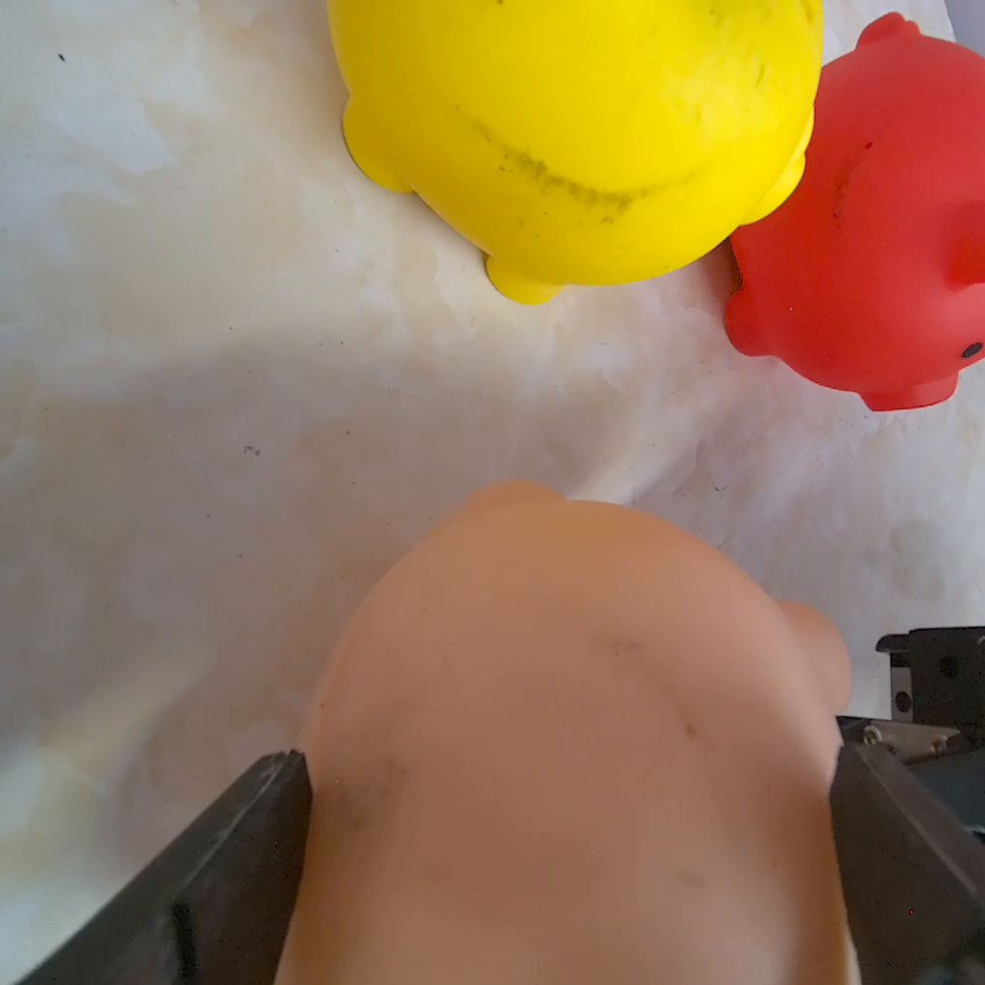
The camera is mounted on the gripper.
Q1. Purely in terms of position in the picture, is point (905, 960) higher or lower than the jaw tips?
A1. Point (905, 960) is lower in the picture.

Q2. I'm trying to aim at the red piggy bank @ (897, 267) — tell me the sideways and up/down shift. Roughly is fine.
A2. The offset is 11 cm to the right and 4 cm up.

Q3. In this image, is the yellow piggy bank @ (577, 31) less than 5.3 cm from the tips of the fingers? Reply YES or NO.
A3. NO.

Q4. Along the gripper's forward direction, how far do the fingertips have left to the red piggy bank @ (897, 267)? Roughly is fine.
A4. Still 14 cm.

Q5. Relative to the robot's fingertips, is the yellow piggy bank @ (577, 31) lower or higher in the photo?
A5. The yellow piggy bank @ (577, 31) is higher in the photo.

